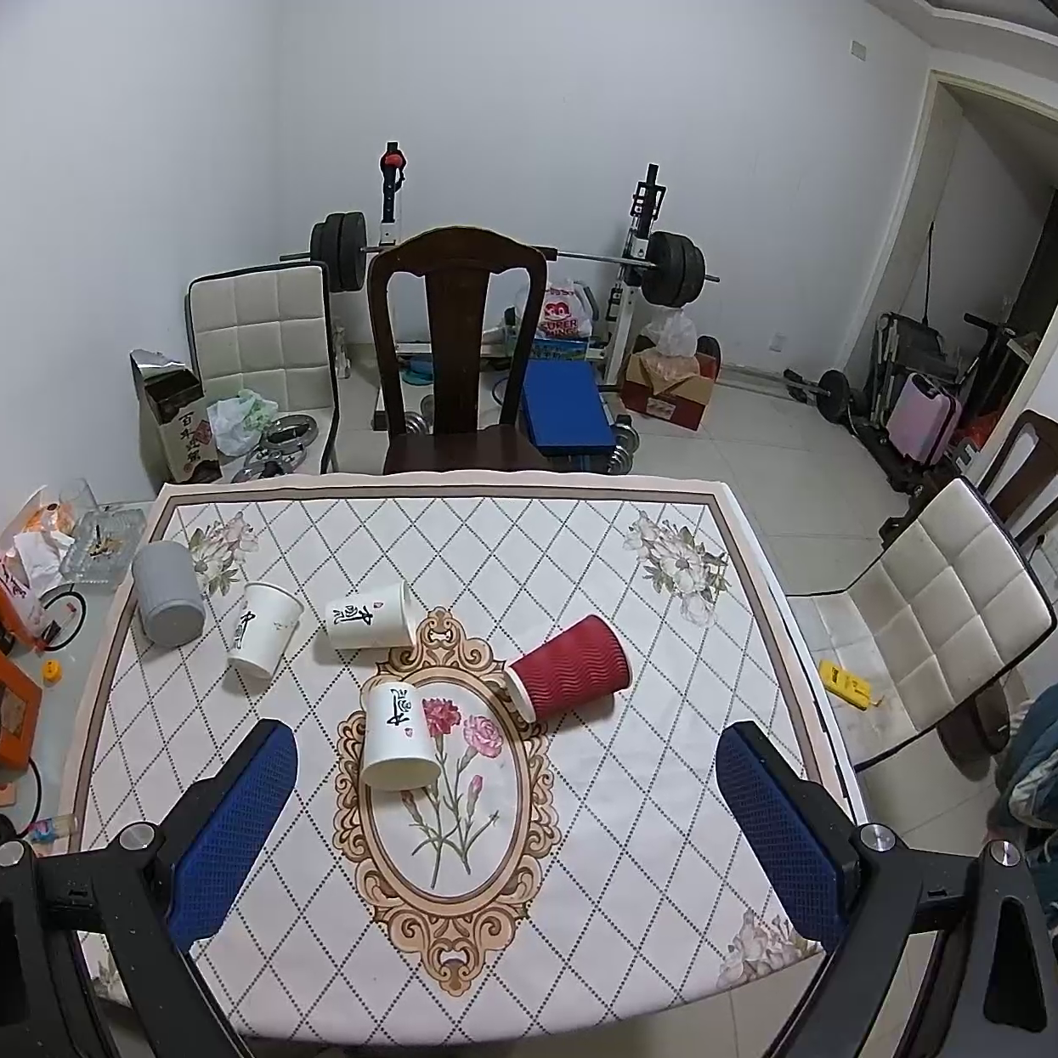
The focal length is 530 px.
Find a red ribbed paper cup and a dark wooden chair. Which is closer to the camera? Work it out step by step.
Red ribbed paper cup: at (571, 668), depth ≈ 49.8 cm
Dark wooden chair: at (459, 341), depth ≈ 118.5 cm
Compare the depths: 49.8 < 118.5
Answer: red ribbed paper cup
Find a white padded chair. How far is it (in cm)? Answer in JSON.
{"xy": [935, 613], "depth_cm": 83.2}
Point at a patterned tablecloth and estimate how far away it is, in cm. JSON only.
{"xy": [595, 851], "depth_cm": 45.0}
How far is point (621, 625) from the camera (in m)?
0.62
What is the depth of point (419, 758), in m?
0.43
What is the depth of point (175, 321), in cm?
105.6
